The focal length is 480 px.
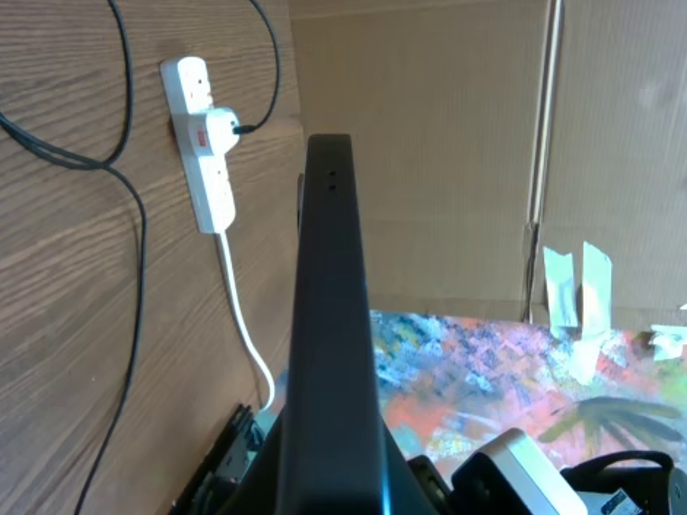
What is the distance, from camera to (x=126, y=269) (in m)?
0.48

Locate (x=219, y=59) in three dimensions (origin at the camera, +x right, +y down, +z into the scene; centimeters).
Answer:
(-16.6, -26.5, 63.0)

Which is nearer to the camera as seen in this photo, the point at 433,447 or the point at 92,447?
the point at 92,447

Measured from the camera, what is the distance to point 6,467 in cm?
35.9

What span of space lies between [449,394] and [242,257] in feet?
2.17

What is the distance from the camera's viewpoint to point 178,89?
51.7cm

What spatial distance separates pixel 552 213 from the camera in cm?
87.4

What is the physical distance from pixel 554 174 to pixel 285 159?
481mm

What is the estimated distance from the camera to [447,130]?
0.86 meters

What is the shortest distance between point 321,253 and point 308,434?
0.04 m

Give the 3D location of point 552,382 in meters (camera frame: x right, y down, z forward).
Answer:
(0.455, 0.274, 1.036)

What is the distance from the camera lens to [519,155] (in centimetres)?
84.6

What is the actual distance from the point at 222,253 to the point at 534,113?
22.50 inches

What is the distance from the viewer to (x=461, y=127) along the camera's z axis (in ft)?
2.80

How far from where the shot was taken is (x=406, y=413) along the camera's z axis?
1.18 meters

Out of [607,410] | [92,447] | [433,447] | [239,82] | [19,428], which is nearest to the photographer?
[19,428]

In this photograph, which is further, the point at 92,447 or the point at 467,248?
the point at 467,248

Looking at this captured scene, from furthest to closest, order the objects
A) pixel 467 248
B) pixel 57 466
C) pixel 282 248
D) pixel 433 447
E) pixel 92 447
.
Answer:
pixel 433 447 → pixel 467 248 → pixel 282 248 → pixel 92 447 → pixel 57 466

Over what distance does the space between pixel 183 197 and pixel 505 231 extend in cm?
61.0

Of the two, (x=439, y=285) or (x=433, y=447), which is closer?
(x=439, y=285)

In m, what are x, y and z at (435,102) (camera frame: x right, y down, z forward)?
(0.164, -0.276, 0.848)

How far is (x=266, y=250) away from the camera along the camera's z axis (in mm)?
792

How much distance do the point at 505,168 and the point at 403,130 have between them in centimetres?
19.8
